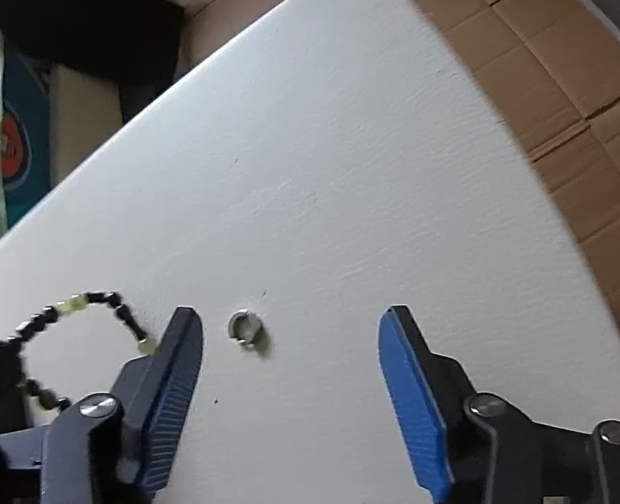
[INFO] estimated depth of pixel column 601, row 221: 18.8 inches
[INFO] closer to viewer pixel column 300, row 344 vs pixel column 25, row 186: pixel column 300, row 344
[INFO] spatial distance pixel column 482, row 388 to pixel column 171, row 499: 5.3 inches
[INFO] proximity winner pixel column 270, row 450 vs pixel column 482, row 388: pixel column 482, row 388
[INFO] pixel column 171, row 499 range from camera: 6.6 inches
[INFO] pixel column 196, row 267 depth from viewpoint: 7.3 inches
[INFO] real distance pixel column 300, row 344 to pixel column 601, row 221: 19.2 inches
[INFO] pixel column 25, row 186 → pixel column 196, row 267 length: 18.5 inches
